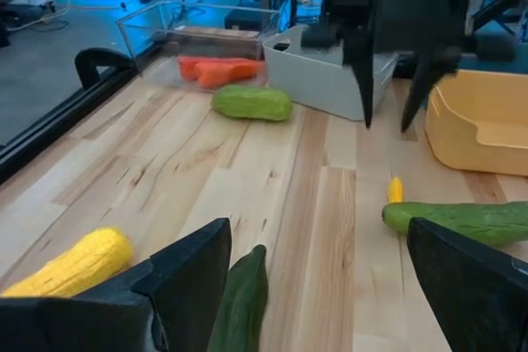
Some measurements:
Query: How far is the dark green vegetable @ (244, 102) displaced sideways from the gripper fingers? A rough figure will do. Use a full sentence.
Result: I need to move sideways to line up with the dark green vegetable @ (244, 102), and the move is 8cm left.
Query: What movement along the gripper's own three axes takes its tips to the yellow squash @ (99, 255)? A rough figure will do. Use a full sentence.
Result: My fingers reach the yellow squash @ (99, 255) once I move 17cm left, 9cm down and 12cm forward.
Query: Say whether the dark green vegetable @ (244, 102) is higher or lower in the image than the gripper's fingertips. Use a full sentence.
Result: The dark green vegetable @ (244, 102) is higher in the image.
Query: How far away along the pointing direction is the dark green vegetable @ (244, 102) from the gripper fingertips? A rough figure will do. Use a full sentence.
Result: Projected onto the approach axis, the distance from the fingertips to the dark green vegetable @ (244, 102) comes to 37cm.
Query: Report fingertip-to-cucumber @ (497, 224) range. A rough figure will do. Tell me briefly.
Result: Right now, the cucumber @ (497, 224) is 26cm from the gripper tips.
